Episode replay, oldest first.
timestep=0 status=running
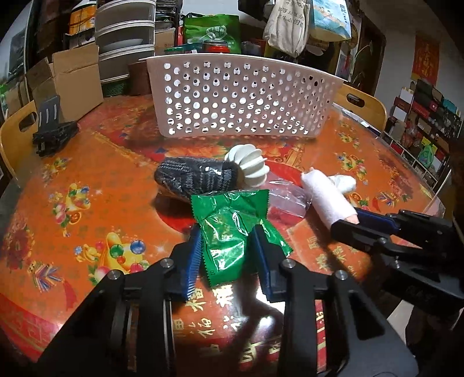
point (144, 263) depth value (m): 0.12
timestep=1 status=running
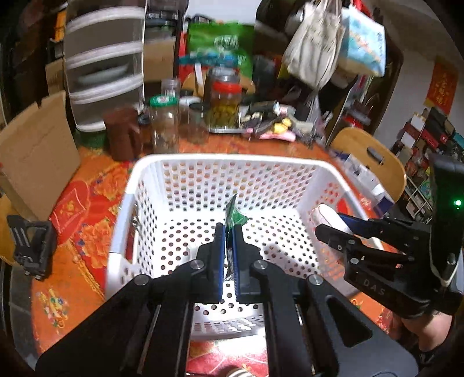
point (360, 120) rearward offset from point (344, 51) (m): 1.06
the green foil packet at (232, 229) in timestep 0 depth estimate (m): 0.12
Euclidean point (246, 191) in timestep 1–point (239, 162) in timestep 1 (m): 0.06
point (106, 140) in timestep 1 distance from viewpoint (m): 0.41
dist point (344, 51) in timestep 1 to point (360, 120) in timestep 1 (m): 1.49
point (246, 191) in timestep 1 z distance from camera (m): 0.29
